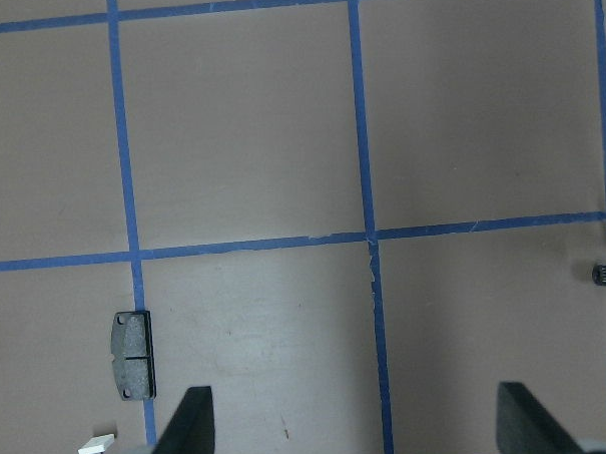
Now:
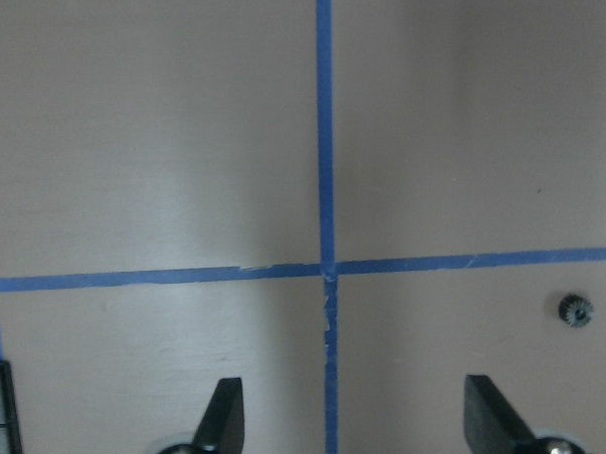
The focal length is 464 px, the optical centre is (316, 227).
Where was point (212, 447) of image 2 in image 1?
on the gripper
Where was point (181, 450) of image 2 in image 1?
on the gripper
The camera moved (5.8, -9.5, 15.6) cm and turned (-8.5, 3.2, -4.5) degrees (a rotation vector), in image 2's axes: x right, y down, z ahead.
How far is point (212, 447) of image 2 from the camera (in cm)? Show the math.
Match in image 1: it moves with the camera, so can't triangulate
Estimated depth ≈ 11.2 cm
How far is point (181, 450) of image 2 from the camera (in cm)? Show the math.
Match in image 1: it moves with the camera, so can't triangulate
Estimated depth ≈ 10.7 cm
